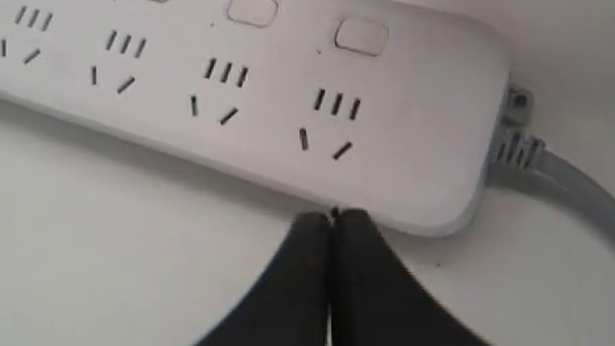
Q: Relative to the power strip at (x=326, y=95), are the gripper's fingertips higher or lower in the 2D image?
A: lower
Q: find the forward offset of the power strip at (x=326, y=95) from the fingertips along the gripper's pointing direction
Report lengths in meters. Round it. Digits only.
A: 0.10
